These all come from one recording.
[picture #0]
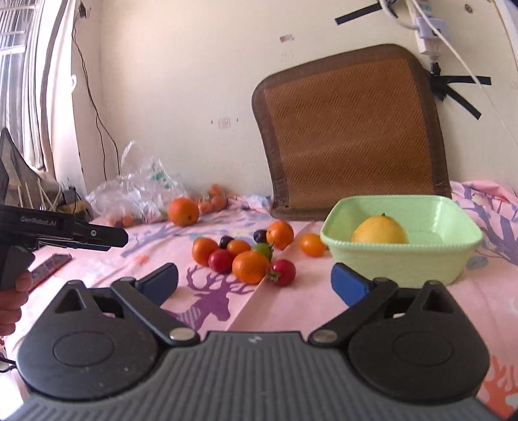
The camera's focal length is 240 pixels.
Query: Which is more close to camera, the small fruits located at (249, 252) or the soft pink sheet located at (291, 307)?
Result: soft pink sheet
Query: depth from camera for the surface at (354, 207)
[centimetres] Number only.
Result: 33.8
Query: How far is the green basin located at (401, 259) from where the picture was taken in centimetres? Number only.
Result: 17.9
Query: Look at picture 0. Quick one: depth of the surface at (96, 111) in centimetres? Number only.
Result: 76.9
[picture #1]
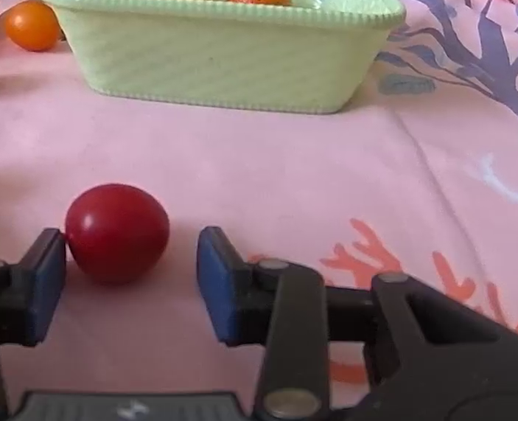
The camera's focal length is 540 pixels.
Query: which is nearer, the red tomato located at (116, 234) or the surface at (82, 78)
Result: red tomato located at (116, 234)
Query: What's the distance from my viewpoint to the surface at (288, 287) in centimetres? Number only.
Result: 9.5
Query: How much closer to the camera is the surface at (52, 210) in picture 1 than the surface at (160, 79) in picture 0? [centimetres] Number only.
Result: 45.4
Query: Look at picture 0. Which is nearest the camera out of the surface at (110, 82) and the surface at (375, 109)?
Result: surface at (375, 109)
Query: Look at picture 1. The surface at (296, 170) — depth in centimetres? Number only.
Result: 21.8
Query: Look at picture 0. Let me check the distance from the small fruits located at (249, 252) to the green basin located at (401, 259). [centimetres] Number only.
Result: 16.1
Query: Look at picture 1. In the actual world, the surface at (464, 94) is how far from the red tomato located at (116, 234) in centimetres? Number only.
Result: 23.3
